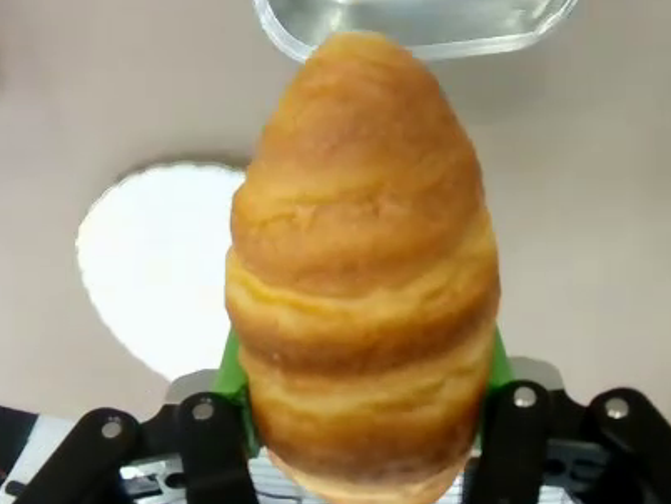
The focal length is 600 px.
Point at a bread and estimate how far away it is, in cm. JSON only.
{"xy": [364, 254], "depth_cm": 9.2}
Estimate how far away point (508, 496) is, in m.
0.08
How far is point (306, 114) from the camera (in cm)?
9.6
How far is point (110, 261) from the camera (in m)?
0.39
